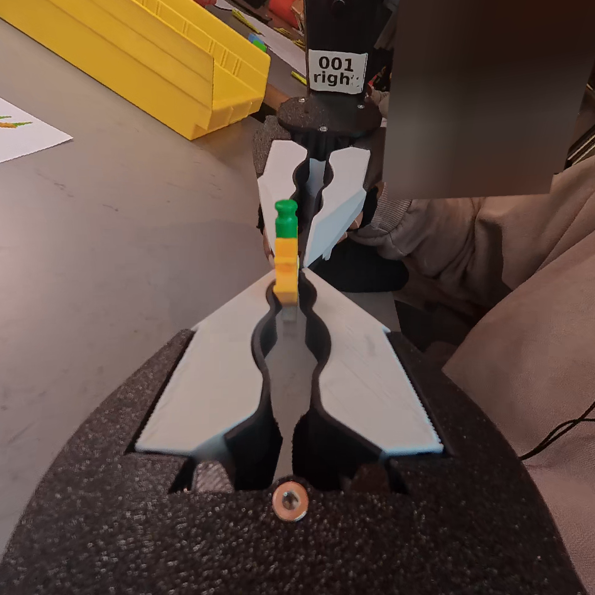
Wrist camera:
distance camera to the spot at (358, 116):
220 millimeters
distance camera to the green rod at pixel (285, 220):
100 millimeters
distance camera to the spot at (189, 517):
49 millimeters
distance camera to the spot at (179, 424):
68 millimeters
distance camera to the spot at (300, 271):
131 millimeters
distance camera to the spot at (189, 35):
499 millimeters
